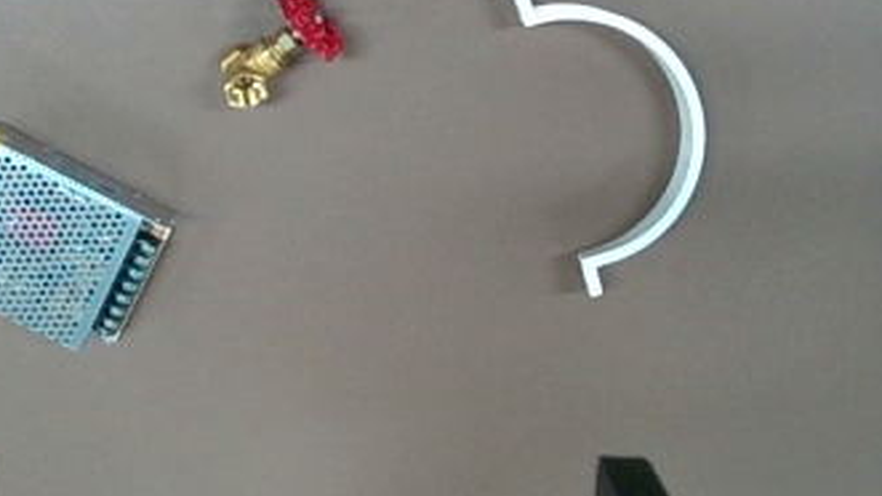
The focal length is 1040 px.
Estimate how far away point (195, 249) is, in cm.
66.5
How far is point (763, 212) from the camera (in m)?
0.649
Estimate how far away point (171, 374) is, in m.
0.679
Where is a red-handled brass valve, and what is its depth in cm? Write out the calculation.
Position in the image: (249, 65)
Edge pixels: (224, 76), (324, 15)
Span in pixels = √((324 - 224)² + (76 - 15)²) = 117 px
Physical span ≈ 7.2 cm
Depth = focal length × physical span / span in pixels = 1040 × 7.2 / 117 = 64.0 cm
